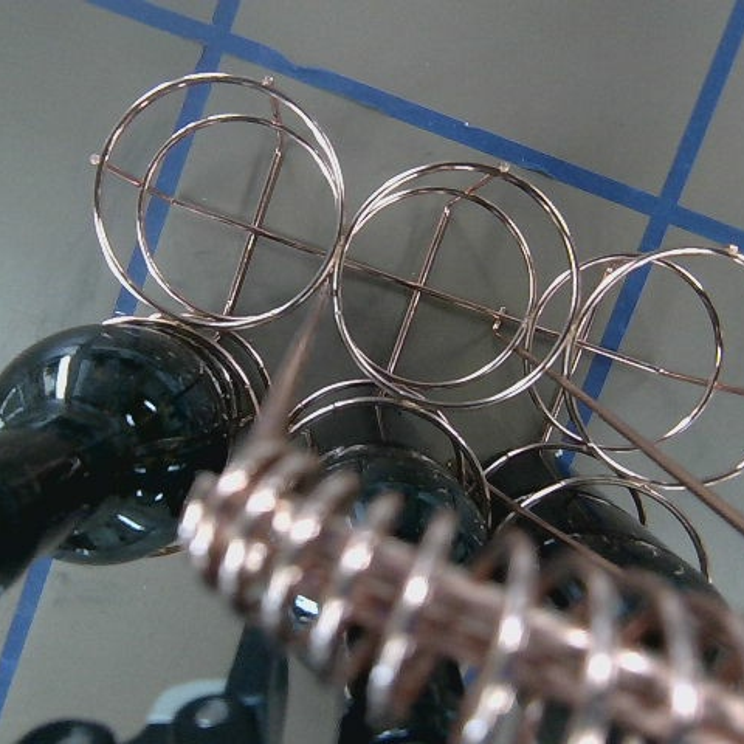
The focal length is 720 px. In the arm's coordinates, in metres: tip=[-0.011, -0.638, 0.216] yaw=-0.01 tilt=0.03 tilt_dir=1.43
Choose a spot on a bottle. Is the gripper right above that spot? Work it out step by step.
Bottle: at (98, 427)
Going straight down, the gripper lands at: (402, 636)
Gap right in the image ≈ -0.075 m
Gap up in the image ≈ 0.044 m
Image right, in the arm's axes = (cos(yaw), sin(yaw)) = (cos(-0.01), sin(-0.01)) = (1.000, -0.010)
Image up, in the arm's axes = (-sin(yaw), cos(yaw)) = (0.010, 1.000)
Move = gap right × image right + gap up × image up = -0.075 × (1.000, -0.010) + 0.044 × (0.010, 1.000) = (-0.075, 0.045) m
Target = tip + move = (-0.011, -0.638) + (-0.075, 0.045) = (-0.086, -0.593) m
Distance to move = √((-0.075)² + 0.045²) = 0.087 m
Lined up (within 0.02 m)? 0.087 ≥ 0.02, so no
